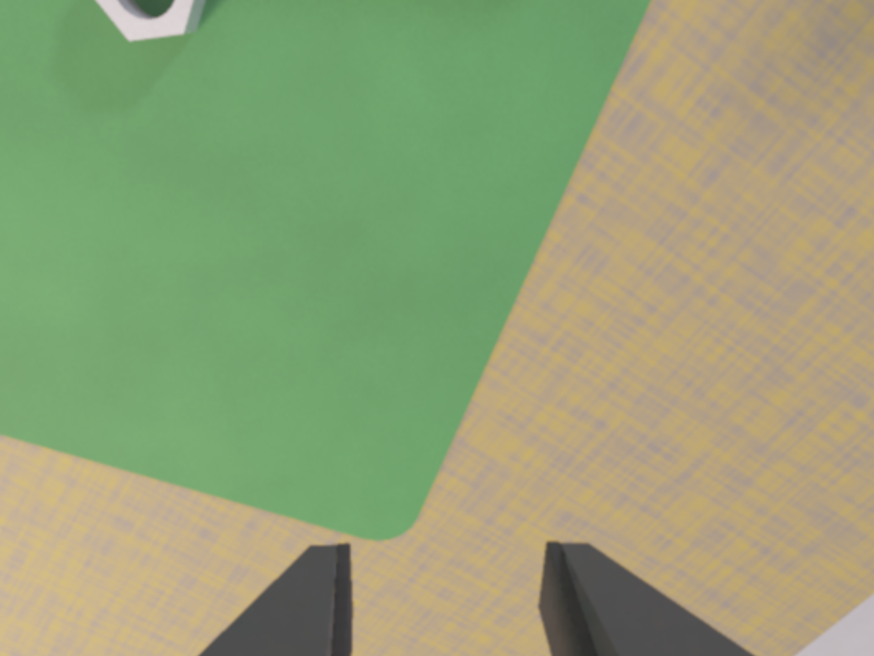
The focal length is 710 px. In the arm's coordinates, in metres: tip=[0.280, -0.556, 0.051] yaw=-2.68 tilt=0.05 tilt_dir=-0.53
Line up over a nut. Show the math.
Nut: pixel (123, 0)
Where the gripper would land: (424, 346)
Gap right in the image ≈ -0.061 m
Gap up in the image ≈ 0.079 m
Image right, in the arm's axes = (cos(yaw), sin(yaw)) = (cos(-2.68), sin(-2.68)) = (-0.895, -0.445)
Image up, in the arm's axes = (-sin(yaw), cos(yaw)) = (0.445, -0.895)
Move = gap right × image right + gap up × image up = -0.061 × (-0.895, -0.445) + 0.079 × (0.445, -0.895) = (0.090, -0.044) m
New position = tip + move = (0.280, -0.556) + (0.090, -0.044) = (0.370, -0.600) m
Length of the move = √(0.090² + (-0.044)²) = 0.100 m
Already lined up (within 0.02 m)? 0.100 ≥ 0.02, so no
